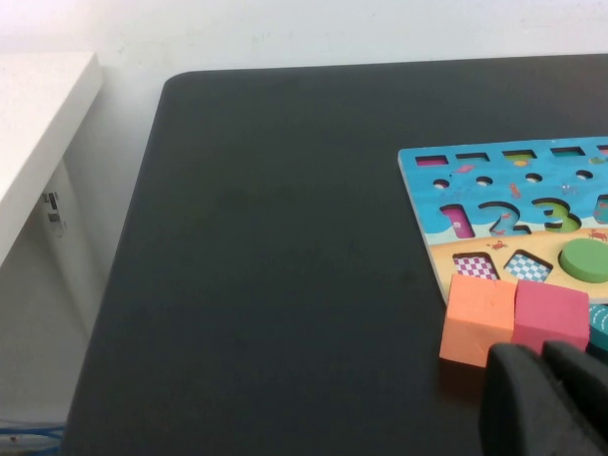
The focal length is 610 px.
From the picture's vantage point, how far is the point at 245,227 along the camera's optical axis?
0.421m

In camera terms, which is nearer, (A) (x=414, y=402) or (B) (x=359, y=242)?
(A) (x=414, y=402)

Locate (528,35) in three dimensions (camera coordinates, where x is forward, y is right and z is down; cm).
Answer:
(63.9, 23.3, -20.0)

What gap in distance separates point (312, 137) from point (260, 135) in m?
0.045

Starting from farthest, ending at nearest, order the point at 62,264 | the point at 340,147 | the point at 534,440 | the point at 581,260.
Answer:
the point at 62,264, the point at 340,147, the point at 581,260, the point at 534,440

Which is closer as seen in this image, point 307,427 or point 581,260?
point 307,427

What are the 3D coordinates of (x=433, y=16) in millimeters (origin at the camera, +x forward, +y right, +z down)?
(624, 132, -216)

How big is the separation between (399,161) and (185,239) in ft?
0.597

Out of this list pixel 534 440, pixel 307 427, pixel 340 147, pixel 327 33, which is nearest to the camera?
pixel 534 440

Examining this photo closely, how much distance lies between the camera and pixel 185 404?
0.309 m

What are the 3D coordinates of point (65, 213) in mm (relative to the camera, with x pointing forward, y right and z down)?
(701, -274, -17)

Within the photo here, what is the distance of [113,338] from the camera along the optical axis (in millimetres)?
343

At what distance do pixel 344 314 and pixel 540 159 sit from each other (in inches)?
8.95

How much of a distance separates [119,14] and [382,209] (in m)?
0.375

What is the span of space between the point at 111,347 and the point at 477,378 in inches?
7.84

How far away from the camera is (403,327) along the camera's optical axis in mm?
348

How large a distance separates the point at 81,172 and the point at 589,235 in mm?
579

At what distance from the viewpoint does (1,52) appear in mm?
656

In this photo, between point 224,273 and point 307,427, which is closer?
point 307,427

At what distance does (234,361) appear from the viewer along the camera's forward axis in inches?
12.98

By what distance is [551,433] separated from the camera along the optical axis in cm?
8.0

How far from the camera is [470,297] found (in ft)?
1.076

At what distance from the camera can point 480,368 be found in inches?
12.85
